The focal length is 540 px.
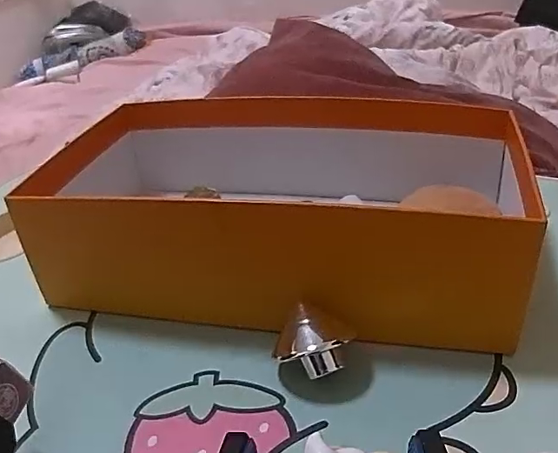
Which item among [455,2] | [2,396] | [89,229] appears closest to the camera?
[2,396]

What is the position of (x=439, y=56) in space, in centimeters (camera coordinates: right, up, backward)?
(27.7, 31.1, -89.7)

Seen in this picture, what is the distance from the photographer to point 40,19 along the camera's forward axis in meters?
1.499

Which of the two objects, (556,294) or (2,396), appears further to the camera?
(556,294)

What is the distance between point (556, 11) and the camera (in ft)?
3.761

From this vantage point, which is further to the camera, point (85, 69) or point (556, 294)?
point (85, 69)

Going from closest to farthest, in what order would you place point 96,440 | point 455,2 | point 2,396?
point 2,396
point 96,440
point 455,2

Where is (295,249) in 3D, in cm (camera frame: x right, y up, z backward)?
(0.6, -0.9, -21.3)

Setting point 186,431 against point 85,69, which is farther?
point 85,69

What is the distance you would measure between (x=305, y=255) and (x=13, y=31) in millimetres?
1577

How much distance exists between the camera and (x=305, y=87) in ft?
1.434

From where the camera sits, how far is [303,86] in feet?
1.440

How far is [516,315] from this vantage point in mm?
208

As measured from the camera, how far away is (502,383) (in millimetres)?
207

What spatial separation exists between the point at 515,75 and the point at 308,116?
68.5 centimetres

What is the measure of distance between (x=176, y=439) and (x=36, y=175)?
0.159 meters

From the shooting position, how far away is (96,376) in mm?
235

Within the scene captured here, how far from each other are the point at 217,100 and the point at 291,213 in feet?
0.490

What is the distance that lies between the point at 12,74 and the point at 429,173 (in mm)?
1521

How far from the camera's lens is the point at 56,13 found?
5.091 ft

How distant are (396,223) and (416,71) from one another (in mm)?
544

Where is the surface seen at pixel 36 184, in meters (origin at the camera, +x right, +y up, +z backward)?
(-0.130, 0.026, -0.266)

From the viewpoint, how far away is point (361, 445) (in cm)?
18.9
